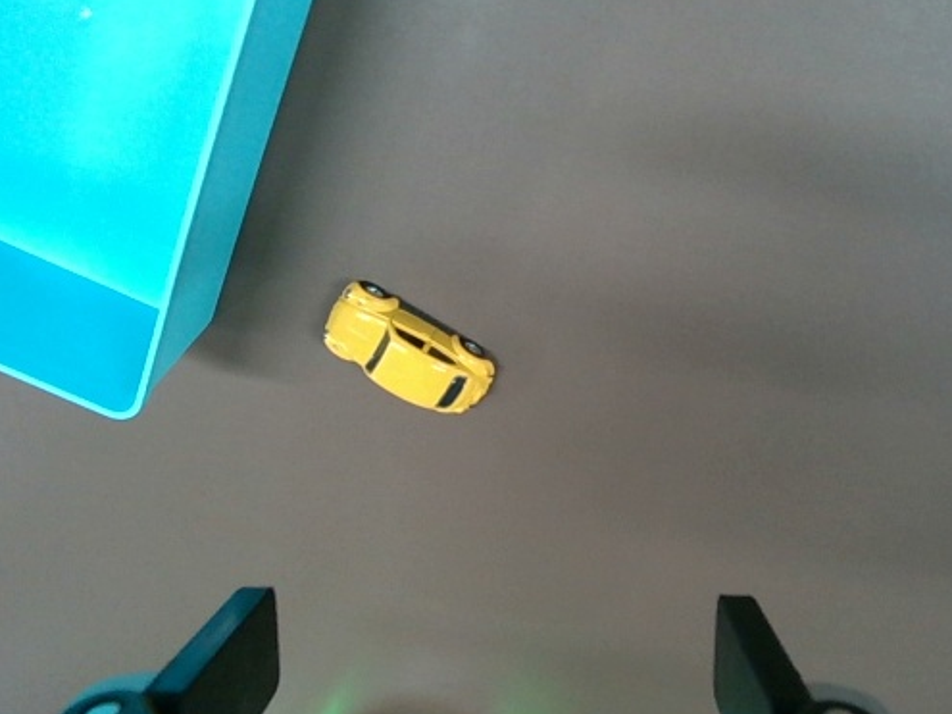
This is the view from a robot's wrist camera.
the yellow beetle car near (425, 364) depth value: 44.1 cm
the turquoise bin near (112, 27) relative to gripper: 22.5 cm left, then 21.8 cm up, then 25.6 cm forward
the yellow beetle car near (425, 364) left/right of gripper: left
